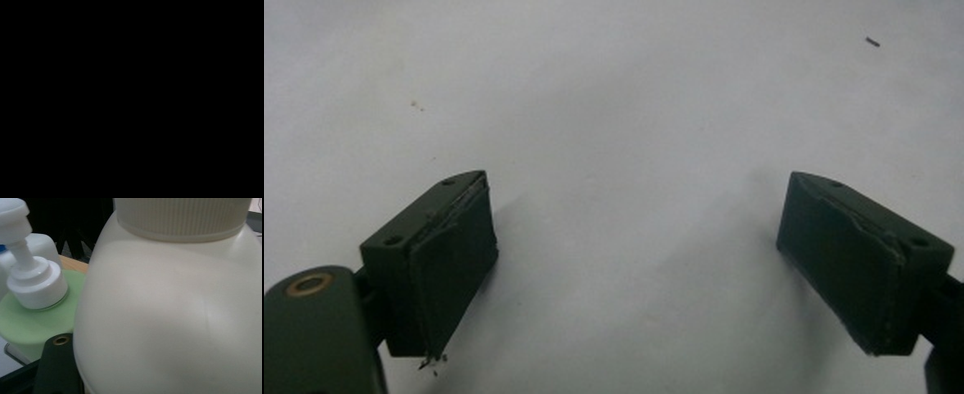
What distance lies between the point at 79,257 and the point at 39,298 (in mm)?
1547

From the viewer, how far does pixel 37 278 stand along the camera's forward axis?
0.12 meters

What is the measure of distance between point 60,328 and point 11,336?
0.107 ft

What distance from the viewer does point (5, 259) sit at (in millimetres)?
159

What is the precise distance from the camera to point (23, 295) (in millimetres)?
125

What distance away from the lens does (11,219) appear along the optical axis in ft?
0.32

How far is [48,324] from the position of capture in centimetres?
13.1

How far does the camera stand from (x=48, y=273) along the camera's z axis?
0.425 ft

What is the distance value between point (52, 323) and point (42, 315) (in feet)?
0.04

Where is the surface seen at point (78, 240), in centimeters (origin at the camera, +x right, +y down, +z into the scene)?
(-42.0, -44.6, 147.2)

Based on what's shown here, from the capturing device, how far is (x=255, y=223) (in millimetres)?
1231

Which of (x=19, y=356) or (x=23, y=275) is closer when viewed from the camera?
(x=23, y=275)

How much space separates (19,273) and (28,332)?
0.04m

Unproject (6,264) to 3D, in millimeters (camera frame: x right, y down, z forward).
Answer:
(-105, -27, 159)

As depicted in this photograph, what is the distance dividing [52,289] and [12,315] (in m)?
0.04

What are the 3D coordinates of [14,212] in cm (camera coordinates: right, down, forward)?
(-6.0, -4.4, 9.8)

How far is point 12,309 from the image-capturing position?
14.1 cm

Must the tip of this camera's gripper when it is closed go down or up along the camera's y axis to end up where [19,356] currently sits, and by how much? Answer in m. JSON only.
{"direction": "down", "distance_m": 0.070}

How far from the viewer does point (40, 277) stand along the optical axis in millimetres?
125

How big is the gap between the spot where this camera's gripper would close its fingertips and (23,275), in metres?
0.09
